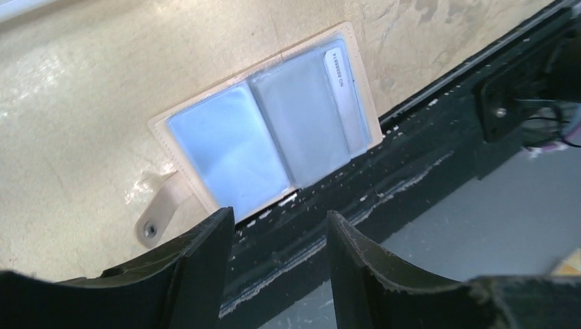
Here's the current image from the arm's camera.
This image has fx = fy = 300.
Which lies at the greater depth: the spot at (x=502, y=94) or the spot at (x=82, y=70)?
The spot at (x=502, y=94).
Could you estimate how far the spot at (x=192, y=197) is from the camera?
222 millimeters.
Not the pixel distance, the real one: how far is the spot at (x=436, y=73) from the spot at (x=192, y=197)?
232 millimeters.
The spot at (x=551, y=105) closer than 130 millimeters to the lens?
Nope.
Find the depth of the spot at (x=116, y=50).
171 millimeters.
